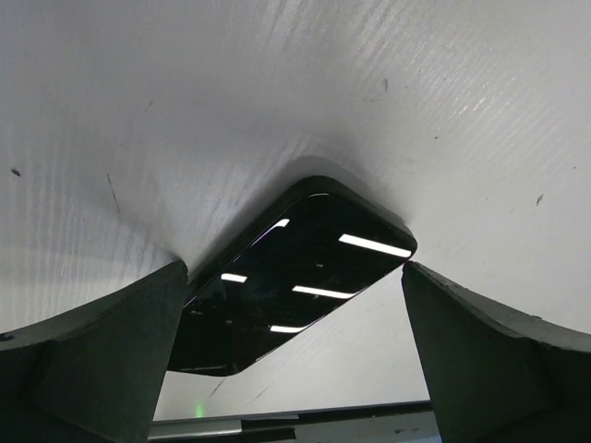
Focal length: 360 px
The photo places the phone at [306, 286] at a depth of 0.162 m.
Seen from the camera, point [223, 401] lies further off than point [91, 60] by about 0.193 m.
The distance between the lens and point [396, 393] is 0.372 m.
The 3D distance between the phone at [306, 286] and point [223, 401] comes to 0.172 m.
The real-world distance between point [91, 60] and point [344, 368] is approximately 0.262 m.
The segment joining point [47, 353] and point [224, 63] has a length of 0.077 m.
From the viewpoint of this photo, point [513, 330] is 0.077 m away.
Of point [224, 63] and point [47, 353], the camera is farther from point [224, 63].
